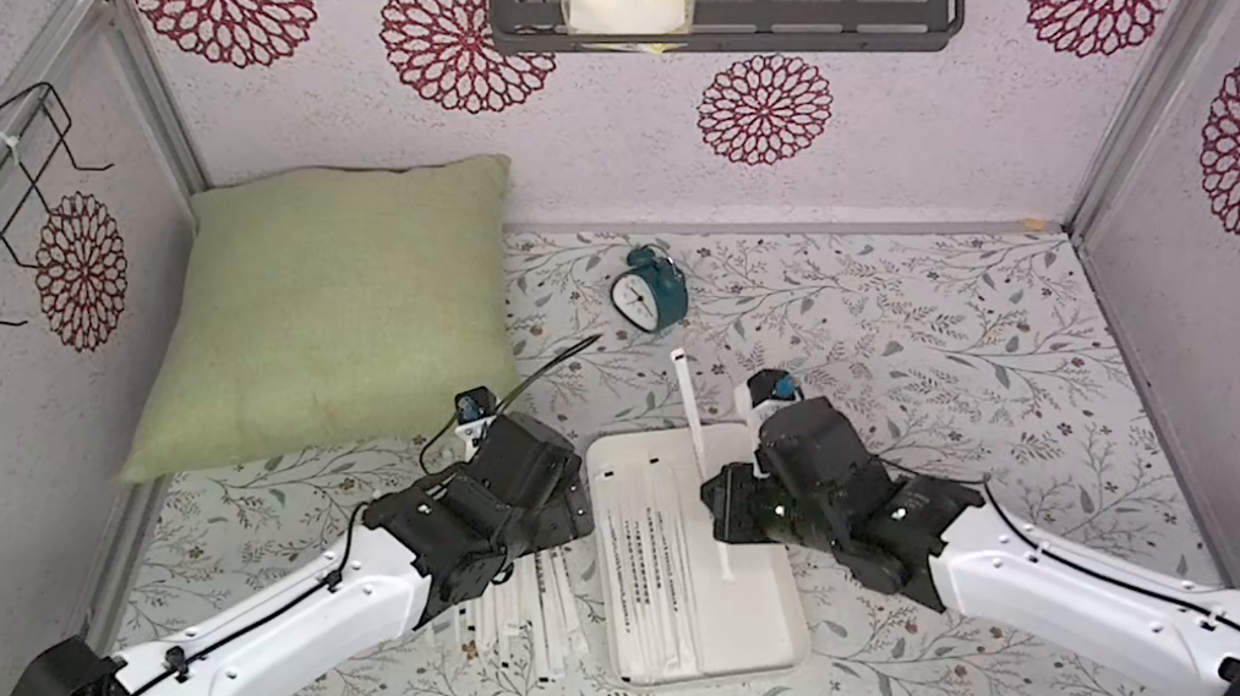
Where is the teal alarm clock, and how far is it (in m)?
(651, 292), 1.082 m
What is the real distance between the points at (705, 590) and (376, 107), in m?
0.696
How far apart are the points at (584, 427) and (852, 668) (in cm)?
37.7
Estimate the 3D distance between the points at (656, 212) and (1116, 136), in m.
0.598
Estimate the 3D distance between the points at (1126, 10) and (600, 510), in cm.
83.1
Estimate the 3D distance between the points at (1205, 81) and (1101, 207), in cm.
22.5
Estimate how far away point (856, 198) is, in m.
1.262
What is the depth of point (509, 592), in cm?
90.6
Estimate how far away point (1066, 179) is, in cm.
123.7
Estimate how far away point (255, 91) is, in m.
1.114
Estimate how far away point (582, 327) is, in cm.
113.7
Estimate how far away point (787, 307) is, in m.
1.159
